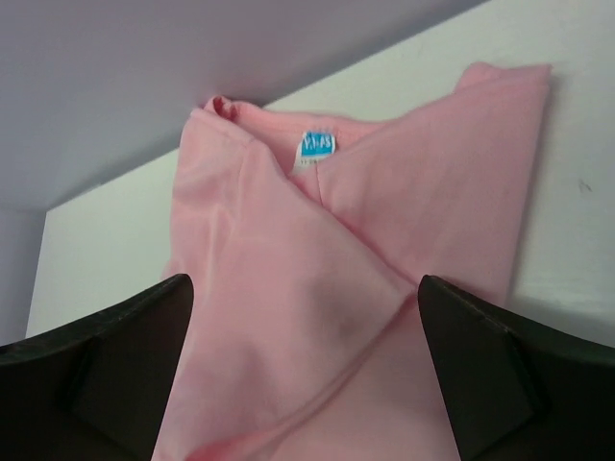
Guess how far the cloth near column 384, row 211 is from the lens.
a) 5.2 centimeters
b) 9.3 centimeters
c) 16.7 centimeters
c) 16.7 centimeters
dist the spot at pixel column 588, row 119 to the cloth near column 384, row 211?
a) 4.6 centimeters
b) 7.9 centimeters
b) 7.9 centimeters
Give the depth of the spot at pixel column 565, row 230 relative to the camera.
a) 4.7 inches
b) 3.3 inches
a) 4.7 inches
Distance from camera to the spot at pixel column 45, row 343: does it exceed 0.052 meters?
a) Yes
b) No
a) Yes
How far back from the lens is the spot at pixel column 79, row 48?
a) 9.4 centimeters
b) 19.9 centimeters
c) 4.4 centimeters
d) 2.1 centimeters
b) 19.9 centimeters
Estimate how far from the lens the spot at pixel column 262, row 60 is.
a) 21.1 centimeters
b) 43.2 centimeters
a) 21.1 centimeters
